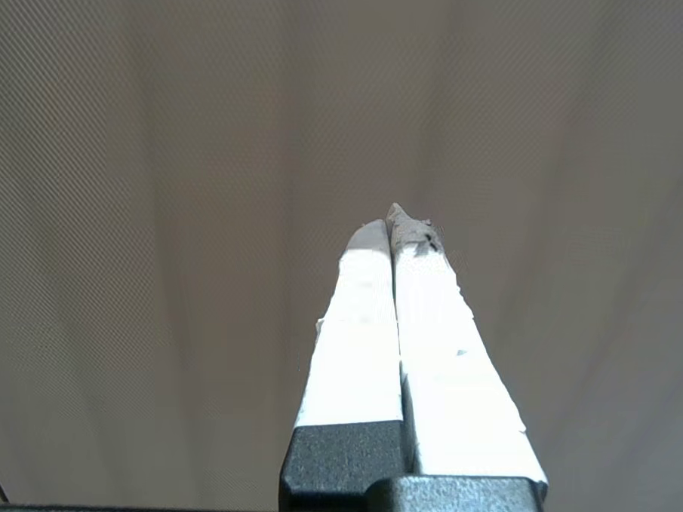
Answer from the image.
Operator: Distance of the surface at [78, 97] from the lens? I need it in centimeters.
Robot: About 17.5 centimeters
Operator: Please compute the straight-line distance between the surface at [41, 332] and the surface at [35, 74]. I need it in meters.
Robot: About 0.107 meters
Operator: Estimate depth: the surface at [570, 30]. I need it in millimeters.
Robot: About 177 millimeters
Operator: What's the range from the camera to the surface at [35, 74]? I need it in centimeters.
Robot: About 17.1 centimeters
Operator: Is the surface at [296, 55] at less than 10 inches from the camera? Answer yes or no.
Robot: Yes
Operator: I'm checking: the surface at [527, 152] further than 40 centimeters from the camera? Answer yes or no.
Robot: No
